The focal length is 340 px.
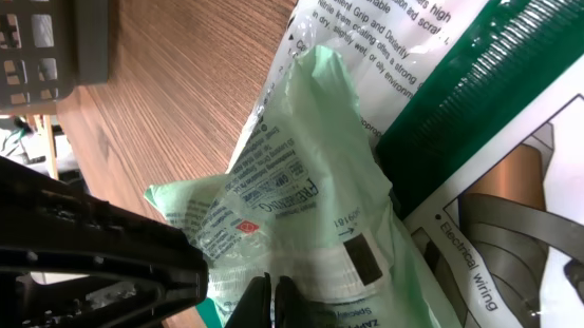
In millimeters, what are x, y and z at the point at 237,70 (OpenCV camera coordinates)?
(-26, -45, 162)

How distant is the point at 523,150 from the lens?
76 mm

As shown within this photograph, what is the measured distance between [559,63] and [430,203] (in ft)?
0.14

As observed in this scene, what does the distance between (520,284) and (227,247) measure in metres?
0.07

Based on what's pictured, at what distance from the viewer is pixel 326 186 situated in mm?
75

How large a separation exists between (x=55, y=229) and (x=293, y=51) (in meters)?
0.10

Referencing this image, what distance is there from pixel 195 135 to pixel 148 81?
77 mm

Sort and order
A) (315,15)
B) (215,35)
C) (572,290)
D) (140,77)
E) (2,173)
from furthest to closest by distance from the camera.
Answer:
1. (140,77)
2. (215,35)
3. (315,15)
4. (2,173)
5. (572,290)

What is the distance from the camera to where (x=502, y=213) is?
0.262 feet

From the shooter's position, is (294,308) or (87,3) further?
(87,3)

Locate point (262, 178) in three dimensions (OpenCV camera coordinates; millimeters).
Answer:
(-7, 4, 85)

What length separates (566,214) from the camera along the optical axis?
0.07 metres

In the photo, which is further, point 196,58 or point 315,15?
point 196,58

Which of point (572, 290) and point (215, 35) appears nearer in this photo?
point (572, 290)

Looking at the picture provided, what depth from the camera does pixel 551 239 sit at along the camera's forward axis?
2.88 inches

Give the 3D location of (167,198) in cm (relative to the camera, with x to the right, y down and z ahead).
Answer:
(-4.3, 1.2, 11.6)

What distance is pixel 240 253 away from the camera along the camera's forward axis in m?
0.10

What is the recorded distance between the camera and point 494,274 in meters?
0.08

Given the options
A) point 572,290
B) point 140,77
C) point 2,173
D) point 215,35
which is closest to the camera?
point 572,290

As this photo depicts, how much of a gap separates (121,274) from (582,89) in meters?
0.12

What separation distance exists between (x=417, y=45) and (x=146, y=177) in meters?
0.27

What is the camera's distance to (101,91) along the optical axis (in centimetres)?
35.2

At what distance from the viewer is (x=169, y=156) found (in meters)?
0.25
